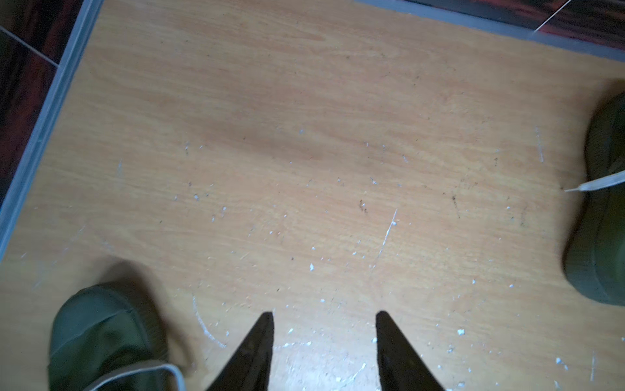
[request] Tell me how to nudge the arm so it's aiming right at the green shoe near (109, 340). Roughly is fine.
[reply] Move 212 mm left and 132 mm down.
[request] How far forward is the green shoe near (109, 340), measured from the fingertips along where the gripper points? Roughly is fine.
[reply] About 74 mm, forward only.
